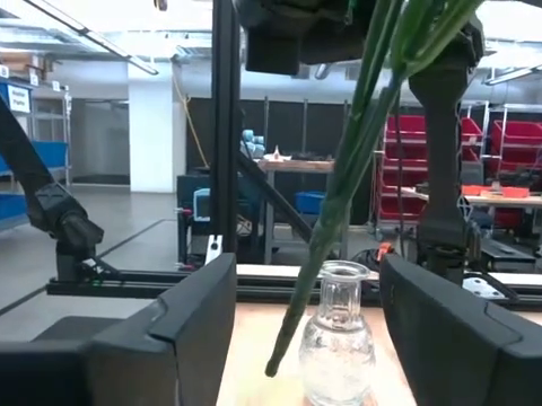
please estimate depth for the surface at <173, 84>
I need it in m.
around 5.13m

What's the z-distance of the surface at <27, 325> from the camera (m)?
around 2.15m

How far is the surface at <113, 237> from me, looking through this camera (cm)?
around 384cm

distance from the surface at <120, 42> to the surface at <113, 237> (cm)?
around 270cm

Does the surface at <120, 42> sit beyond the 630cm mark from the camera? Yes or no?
no

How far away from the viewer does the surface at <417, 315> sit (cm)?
around 8cm

